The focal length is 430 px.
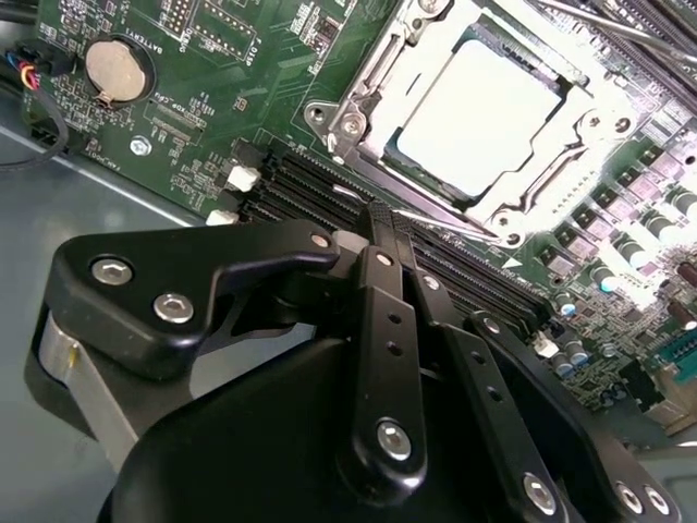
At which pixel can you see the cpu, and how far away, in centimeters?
[492,119], 14.6 centimeters

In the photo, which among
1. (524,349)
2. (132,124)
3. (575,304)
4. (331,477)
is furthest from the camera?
(575,304)

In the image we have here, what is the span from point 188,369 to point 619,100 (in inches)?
6.28

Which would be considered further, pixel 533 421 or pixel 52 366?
pixel 533 421

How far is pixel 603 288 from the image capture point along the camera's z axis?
7.11 inches

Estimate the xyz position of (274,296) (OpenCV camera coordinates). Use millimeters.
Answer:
(-18, 9, 107)

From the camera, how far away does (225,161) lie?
167 millimetres

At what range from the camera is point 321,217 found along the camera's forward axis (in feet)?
0.580

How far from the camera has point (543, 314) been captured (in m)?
0.190

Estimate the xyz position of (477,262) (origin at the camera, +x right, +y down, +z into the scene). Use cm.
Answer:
(5.6, 0.1, 18.5)

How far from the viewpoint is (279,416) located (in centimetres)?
6.6

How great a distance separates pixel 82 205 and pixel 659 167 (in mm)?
208

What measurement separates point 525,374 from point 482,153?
83 mm

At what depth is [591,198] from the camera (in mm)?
168

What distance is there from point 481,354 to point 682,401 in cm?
17.1

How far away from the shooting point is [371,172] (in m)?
0.164

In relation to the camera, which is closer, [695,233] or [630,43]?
[630,43]

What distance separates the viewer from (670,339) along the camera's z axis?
205 mm
